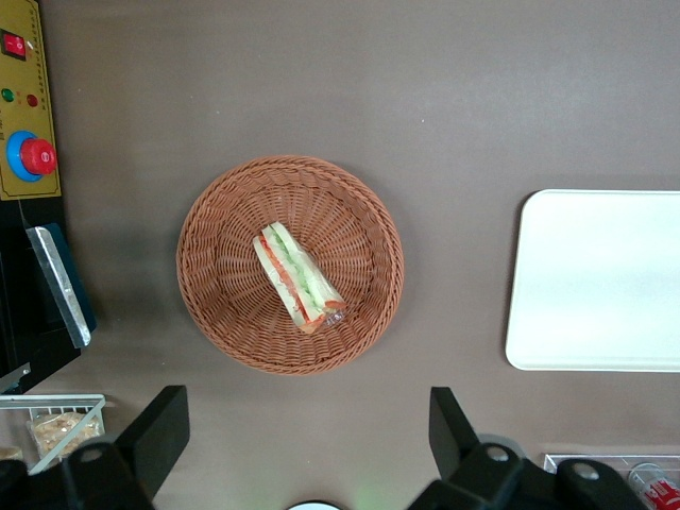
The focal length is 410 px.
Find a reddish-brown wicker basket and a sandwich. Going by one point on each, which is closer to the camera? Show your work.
Reddish-brown wicker basket: pixel (222, 298), depth ~ 58.1 cm
Sandwich: pixel (299, 278), depth ~ 48.9 cm
Compare the depths: 48.9 < 58.1
Answer: sandwich
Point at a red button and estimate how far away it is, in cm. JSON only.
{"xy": [30, 158], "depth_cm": 48.4}
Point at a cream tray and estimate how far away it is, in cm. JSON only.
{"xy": [599, 283], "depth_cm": 58.0}
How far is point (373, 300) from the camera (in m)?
0.562
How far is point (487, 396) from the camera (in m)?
0.631
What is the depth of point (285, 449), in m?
0.663
